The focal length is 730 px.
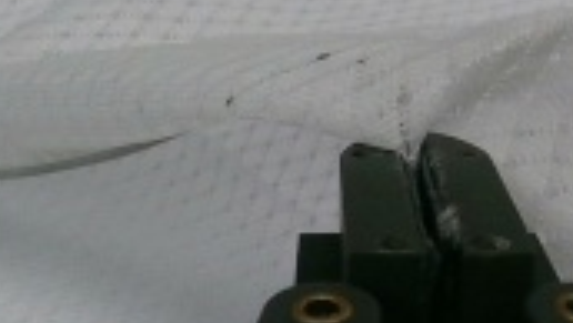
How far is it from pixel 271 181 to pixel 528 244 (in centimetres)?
10.0

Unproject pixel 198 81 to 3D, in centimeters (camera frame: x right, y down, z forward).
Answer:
(-2.0, -1.8, 17.0)

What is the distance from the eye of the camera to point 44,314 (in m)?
0.172

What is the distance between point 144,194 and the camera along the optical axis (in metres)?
0.180

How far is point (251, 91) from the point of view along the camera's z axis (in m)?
0.162

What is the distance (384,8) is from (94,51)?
0.083 meters

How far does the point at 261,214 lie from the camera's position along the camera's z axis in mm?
170

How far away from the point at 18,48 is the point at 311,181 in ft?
0.269

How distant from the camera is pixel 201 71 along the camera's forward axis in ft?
0.559

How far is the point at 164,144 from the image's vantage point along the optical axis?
0.600 ft

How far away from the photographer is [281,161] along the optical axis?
173 mm

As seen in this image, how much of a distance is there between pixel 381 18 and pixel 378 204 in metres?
0.130

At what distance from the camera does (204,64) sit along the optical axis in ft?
0.565

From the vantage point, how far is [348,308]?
0.073 m

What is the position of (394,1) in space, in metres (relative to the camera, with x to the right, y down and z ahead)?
(0.033, -0.048, 0.214)

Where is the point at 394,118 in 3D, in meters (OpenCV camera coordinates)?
(0.021, -0.008, 0.139)
